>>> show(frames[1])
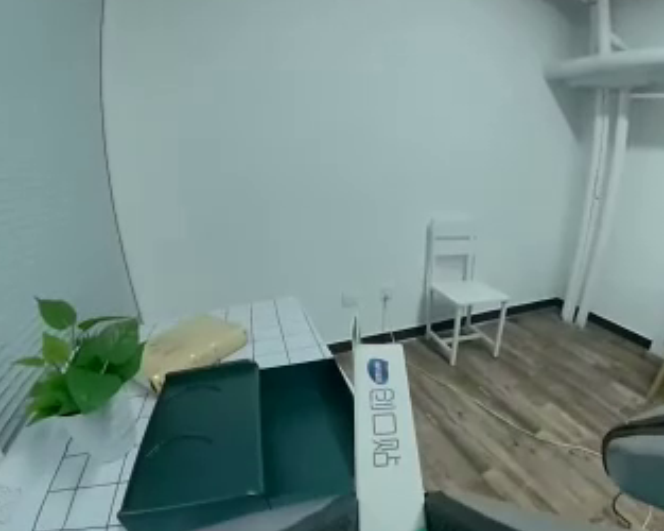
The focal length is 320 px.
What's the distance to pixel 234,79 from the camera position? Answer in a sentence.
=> Relative to the camera, pixel 234,79 sits at a depth of 1.54 metres.
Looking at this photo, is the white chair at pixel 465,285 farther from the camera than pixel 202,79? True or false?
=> True.
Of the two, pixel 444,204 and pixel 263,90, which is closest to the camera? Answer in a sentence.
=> In the comparison between pixel 444,204 and pixel 263,90, the closer to the camera is pixel 263,90.
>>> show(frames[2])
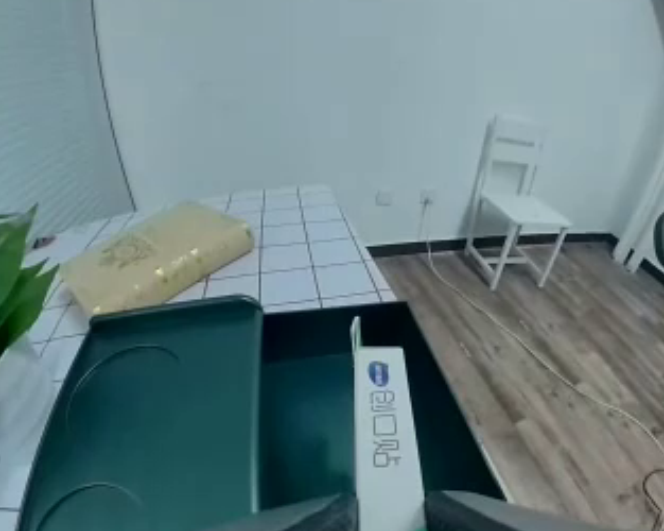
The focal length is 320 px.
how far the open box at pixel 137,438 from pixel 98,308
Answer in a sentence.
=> The distance of the open box at pixel 137,438 from pixel 98,308 is about 0.22 metres.
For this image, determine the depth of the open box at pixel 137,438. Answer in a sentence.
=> In camera coordinates, the open box at pixel 137,438 has a depth of 0.16 metres.
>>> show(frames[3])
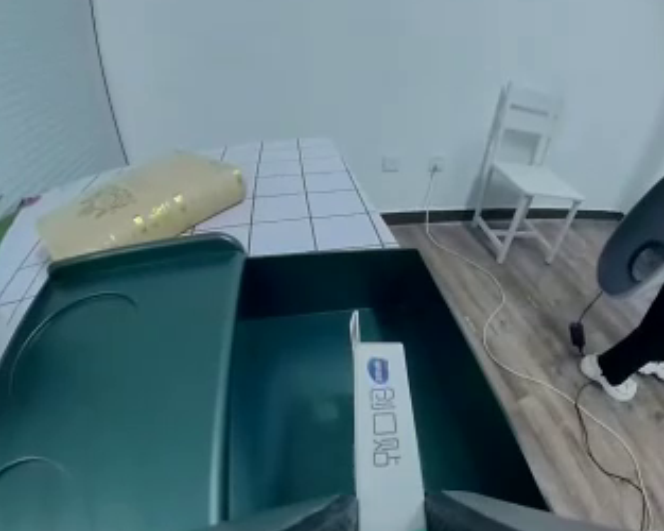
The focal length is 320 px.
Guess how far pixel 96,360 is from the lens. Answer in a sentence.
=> Looking through the camera, pixel 96,360 is about 0.14 metres away.
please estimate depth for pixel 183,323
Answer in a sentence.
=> In camera coordinates, pixel 183,323 has a depth of 0.16 metres.
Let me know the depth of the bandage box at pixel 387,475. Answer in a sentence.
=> The distance between the lens and the bandage box at pixel 387,475 is 0.09 metres.
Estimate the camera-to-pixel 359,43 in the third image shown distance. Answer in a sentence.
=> The camera sees pixel 359,43 in the third image shown at a depth of 1.35 metres.
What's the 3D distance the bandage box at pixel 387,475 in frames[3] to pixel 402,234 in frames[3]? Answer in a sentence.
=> The distance separating the bandage box at pixel 387,475 in frames[3] and pixel 402,234 in frames[3] is roughly 1.89 metres.
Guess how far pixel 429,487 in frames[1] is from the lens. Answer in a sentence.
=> Pixel 429,487 in frames[1] lies at roughly 1.05 metres from the camera.
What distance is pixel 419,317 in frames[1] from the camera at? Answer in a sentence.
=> Seen from the camera, pixel 419,317 in frames[1] lies at a depth of 2.34 metres.
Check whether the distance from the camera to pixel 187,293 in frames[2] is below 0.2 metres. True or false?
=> False.
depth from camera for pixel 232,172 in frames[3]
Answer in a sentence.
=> Pixel 232,172 in frames[3] appears at a camera distance of 0.39 metres.
